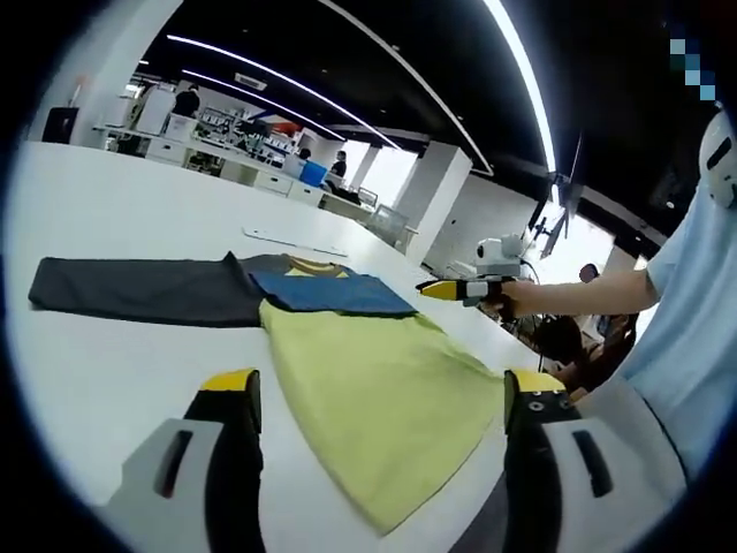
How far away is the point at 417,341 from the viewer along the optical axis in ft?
1.253

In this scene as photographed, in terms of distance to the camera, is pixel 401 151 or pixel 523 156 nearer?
pixel 523 156

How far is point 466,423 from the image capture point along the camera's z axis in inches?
9.33

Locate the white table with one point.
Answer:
(104, 380)

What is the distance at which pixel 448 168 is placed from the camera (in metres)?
4.162

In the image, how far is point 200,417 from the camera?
56mm

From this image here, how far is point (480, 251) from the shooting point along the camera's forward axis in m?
0.392

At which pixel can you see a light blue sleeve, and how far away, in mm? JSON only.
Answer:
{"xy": [334, 294], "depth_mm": 390}

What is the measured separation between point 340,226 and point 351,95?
170.58 inches

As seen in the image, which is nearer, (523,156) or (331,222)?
(331,222)

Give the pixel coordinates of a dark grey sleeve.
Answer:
[138,288]

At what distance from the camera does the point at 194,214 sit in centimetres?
38.9

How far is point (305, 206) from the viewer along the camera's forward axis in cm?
107.8

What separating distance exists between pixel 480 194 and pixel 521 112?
2746mm

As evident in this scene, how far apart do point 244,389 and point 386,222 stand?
305.9 cm

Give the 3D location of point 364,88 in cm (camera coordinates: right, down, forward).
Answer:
(-28.1, -323.1, 343.5)

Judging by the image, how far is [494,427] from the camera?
24.5 centimetres

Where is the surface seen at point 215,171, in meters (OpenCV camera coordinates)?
(-3.150, -1.887, 3.583)

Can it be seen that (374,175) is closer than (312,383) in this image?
No

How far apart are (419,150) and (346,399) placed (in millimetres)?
5922
